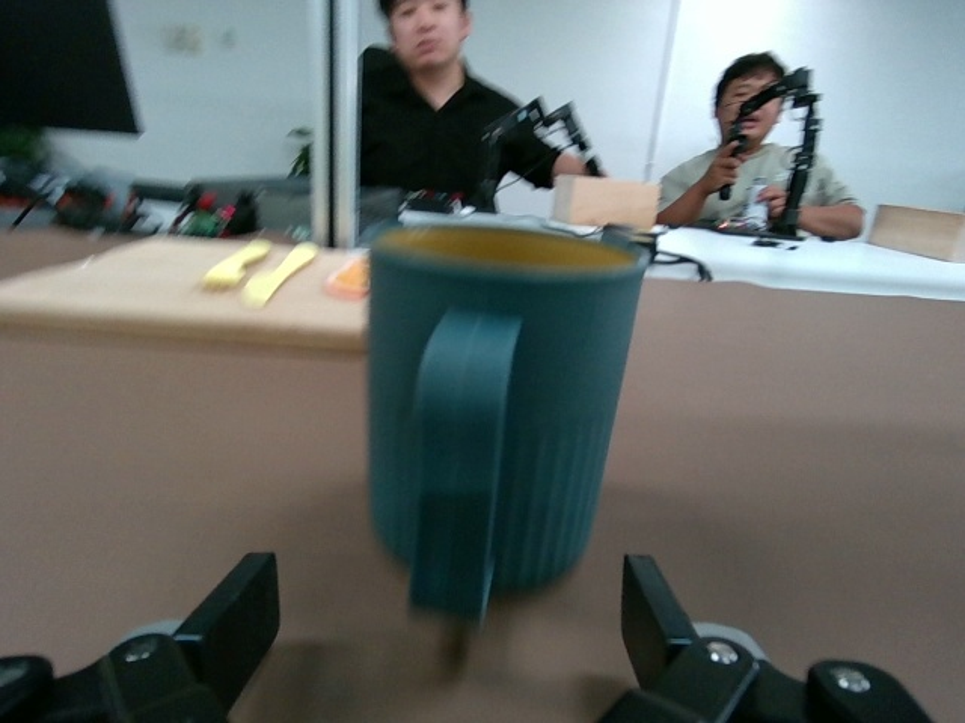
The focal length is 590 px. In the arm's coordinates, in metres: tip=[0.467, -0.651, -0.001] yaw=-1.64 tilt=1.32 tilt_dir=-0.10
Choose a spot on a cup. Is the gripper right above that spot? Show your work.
Cup: pixel (502, 414)
Spot straight below the gripper: (450, 588)
Gap right in the image ≈ 0.009 m
Gap up in the image ≈ -0.021 m, ignoring height (the point only appears above the landing spot because of the viewpoint)
Image right, in the arm's axes = (cos(yaw), sin(yaw)) = (cos(-1.64), sin(-1.64)) = (-0.069, -0.998)
Image up, in the arm's axes = (-sin(yaw), cos(yaw)) = (0.998, -0.069)
Move = gap right * image right + gap up * image up = 0.009 * (-0.069, -0.998) + (-0.021) * (0.998, -0.069) = (-0.022, -0.008) m
Target = tip + move = (0.467, -0.651) + (-0.022, -0.008) = (0.445, -0.659) m
Length of the move = sqrt((-0.022)^2 + (-0.008)^2) = 0.023 m
Lined up (within 0.02 m)? 0.023 >= 0.02, so no
